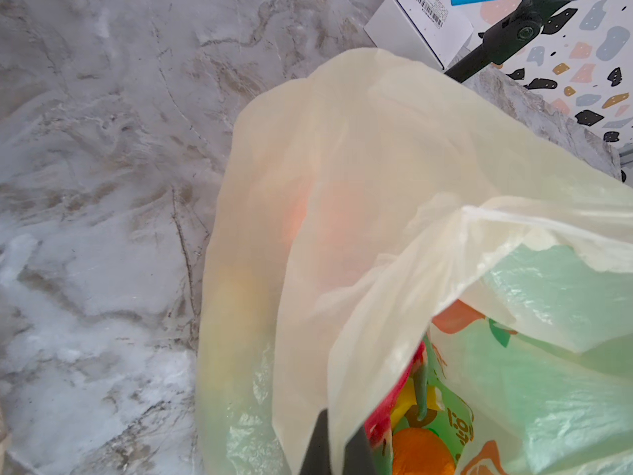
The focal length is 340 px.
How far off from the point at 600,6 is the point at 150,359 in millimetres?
623

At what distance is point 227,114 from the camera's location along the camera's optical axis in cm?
29.1

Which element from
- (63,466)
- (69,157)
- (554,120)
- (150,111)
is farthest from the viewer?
(554,120)

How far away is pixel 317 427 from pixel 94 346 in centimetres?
20.9

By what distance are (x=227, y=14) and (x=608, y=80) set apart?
0.596 m

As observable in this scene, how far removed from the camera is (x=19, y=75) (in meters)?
0.235

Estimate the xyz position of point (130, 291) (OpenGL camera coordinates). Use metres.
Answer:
(-0.126, -0.035, -0.241)

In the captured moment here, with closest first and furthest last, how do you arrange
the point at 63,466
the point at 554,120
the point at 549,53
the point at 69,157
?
the point at 63,466 < the point at 69,157 < the point at 549,53 < the point at 554,120

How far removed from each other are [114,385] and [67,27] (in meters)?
0.233

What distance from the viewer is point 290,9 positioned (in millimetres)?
339

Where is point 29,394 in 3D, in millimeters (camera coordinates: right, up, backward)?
(-168, -86, -211)

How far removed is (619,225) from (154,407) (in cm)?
26.8

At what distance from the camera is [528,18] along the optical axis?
0.735 feet

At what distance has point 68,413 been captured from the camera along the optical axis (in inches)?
8.52

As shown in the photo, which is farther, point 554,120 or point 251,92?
point 554,120

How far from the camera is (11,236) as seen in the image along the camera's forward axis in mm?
219

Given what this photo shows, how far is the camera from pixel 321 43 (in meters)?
0.349

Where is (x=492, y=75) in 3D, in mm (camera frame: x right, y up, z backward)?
(265, 226, -483)

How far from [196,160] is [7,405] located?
0.182 meters

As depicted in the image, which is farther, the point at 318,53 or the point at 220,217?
the point at 318,53

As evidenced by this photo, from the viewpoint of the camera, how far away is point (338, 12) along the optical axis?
1.200 feet

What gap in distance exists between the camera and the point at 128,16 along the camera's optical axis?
27.1 cm
